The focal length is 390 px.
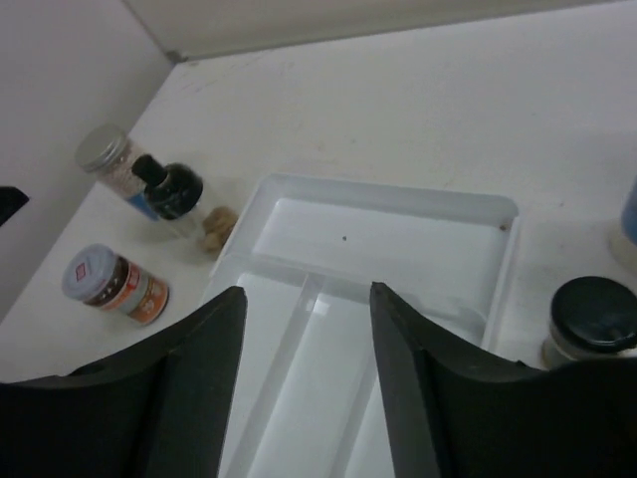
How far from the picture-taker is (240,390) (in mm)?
368

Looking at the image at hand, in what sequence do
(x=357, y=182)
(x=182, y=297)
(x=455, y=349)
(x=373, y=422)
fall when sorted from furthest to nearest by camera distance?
1. (x=182, y=297)
2. (x=357, y=182)
3. (x=373, y=422)
4. (x=455, y=349)

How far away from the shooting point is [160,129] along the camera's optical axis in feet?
2.209

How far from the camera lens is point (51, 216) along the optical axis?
683 mm

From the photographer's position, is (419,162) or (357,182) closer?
(357,182)

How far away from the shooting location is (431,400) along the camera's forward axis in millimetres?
70

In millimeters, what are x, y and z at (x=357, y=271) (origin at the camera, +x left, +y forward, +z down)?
(-36, 381, 28)

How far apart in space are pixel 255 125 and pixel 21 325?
17.49 inches

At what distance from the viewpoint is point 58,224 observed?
0.693 meters

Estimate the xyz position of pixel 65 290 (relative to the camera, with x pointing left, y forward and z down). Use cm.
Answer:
(26.1, 39.6, 4.9)

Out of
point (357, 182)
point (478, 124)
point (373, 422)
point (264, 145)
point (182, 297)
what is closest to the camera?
point (373, 422)

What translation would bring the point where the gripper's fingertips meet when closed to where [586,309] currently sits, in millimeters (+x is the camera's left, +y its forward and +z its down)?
(-142, 50, 15)

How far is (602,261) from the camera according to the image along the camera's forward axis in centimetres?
30.1

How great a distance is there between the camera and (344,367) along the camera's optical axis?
0.338 meters

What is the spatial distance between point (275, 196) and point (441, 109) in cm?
21.5

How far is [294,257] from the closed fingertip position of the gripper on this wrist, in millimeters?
272

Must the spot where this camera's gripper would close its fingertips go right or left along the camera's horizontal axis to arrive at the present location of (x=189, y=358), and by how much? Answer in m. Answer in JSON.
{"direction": "left", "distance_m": 0.025}

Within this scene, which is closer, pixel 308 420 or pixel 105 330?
pixel 308 420

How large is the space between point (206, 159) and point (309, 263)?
0.269m

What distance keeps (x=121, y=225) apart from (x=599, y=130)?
23.65 inches

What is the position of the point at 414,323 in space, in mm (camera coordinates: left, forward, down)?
(-24, 101, 21)

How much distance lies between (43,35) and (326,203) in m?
0.584

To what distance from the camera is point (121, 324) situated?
0.477 metres

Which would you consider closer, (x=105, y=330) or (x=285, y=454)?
(x=285, y=454)

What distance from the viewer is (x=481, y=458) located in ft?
0.184

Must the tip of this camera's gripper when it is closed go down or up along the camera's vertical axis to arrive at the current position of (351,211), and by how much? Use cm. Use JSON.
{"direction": "up", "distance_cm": 5.2}

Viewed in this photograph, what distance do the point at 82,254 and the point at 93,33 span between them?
1.677 ft
